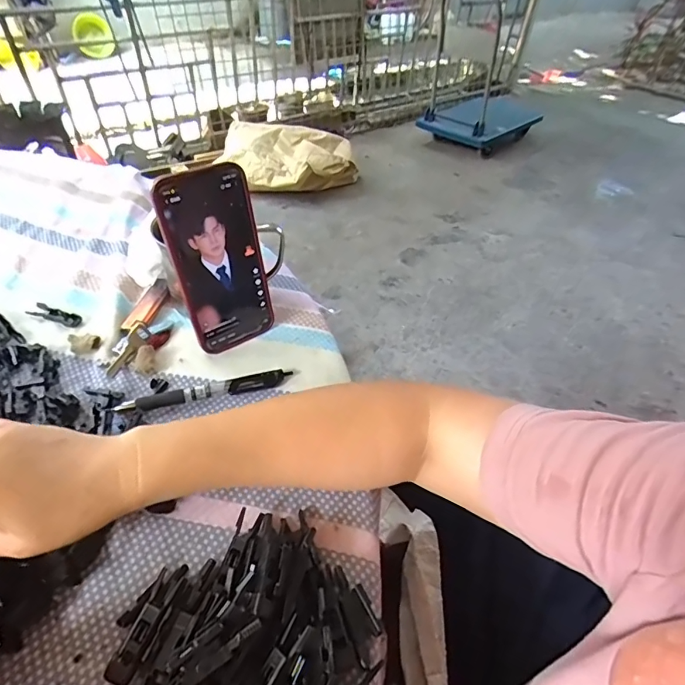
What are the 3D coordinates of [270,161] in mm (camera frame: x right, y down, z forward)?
(-354, -892, 2219)

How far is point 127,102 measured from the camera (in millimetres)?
2424

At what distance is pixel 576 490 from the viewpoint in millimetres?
245

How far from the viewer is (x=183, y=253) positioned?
0.365m

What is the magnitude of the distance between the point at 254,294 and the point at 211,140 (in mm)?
2564

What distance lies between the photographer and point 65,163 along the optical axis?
2.268 ft

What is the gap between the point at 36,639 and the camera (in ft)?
0.859

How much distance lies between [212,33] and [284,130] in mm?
675

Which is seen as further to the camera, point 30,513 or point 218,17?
point 218,17

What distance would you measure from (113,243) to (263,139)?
2074 mm

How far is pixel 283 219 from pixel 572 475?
7.251ft

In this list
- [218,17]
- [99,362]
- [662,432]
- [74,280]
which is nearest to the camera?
[662,432]

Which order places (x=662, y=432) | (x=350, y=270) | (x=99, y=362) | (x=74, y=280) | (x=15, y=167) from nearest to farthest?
(x=662, y=432) < (x=99, y=362) < (x=74, y=280) < (x=15, y=167) < (x=350, y=270)

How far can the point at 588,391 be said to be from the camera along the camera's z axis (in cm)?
150.9

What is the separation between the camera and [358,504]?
1.080 feet

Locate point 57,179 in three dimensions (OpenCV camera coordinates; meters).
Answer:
(-0.410, -0.234, 0.645)

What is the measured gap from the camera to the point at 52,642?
0.261 meters

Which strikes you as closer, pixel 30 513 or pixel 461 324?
pixel 30 513

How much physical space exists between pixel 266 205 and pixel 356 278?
0.709 m

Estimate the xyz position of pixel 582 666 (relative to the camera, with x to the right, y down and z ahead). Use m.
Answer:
(0.134, 0.181, 0.250)

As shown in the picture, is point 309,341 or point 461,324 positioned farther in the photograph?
point 461,324

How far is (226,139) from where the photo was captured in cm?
251.5

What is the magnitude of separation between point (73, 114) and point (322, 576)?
2.813 m
